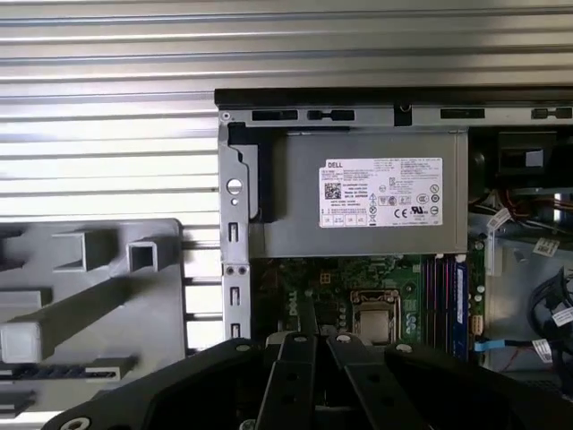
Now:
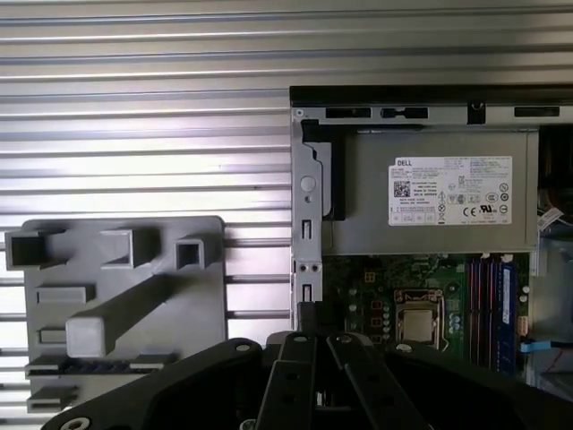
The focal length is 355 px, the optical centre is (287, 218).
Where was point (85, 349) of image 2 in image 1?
[20, 355]
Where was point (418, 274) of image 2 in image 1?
[374, 275]
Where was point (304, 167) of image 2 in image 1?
[230, 169]
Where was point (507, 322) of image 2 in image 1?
[460, 321]
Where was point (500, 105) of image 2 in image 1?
[427, 107]
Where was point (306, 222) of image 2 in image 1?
[233, 225]
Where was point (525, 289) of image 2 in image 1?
[479, 289]
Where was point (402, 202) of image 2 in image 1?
[333, 204]
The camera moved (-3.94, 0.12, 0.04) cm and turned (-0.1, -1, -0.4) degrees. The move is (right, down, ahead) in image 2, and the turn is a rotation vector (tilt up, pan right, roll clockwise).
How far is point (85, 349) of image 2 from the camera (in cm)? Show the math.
Match in image 1: (20, 355)
Lens distortion: small
Corrected for the turn = (20, 355) rotated by (0.1, 1, 0.4) degrees = (29, 351)
Parallax in x = 29 - 85 = -56 px
Pixels from centre = 29 - 287 = -258 px
Depth = (focal length * move right - pixels from centre * move ahead) / parallax = (355 * (-3.94) - (-258) * 0.04) / (-56) = (-1398.7 - (-10.32)) / (-56) = -1388.38 / (-56) = 24.8 cm
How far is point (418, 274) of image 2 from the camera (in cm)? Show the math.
Match in image 1: (374, 275)
Lens distortion: small
Corrected for the turn = (374, 275) rotated by (0.1, 1, 0.4) degrees = (380, 275)
Parallax in x = 380 - 418 = -38 px
Pixels from centre = 380 - 287 = 93 px
Depth = (focal length * move right - pixels from centre * move ahead) / parallax = (355 * (-3.94) - 93 * 0.04) / (-38) = (-1398.7 - 3.72) / (-38) = -1402.42 / (-38) = 36.9 cm
